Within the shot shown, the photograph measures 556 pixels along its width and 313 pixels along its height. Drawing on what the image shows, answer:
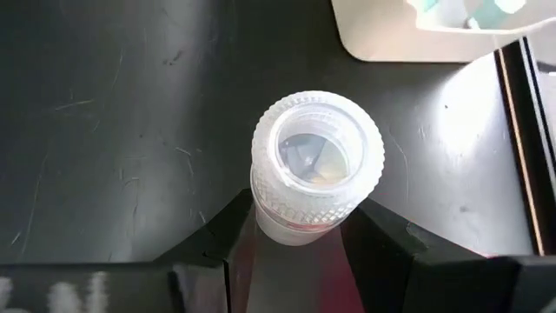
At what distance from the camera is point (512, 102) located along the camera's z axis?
12.27 inches

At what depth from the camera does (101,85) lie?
205 millimetres

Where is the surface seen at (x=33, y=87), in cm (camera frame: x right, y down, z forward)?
(-16.9, -4.6, 19.4)

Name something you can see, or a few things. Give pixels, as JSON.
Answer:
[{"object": "small plastic medicine bottle", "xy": [316, 165]}]

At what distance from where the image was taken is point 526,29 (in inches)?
10.00

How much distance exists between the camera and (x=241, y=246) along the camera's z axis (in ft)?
0.24

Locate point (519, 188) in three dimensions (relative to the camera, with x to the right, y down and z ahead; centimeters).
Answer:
(24.4, 3.4, 28.1)

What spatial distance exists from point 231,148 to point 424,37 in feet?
0.64

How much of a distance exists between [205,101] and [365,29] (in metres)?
0.15

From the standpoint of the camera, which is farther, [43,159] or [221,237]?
[43,159]

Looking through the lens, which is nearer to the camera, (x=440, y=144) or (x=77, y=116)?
(x=77, y=116)

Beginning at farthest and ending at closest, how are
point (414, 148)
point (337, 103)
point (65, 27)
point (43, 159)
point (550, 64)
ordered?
point (550, 64) > point (414, 148) > point (65, 27) > point (43, 159) > point (337, 103)

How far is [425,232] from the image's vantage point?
0.07 m

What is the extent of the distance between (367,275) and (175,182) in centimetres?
15.6

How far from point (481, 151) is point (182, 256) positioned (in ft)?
1.04

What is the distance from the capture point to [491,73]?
316 millimetres

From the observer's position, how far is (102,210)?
0.606 feet

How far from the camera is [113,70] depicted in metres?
0.21
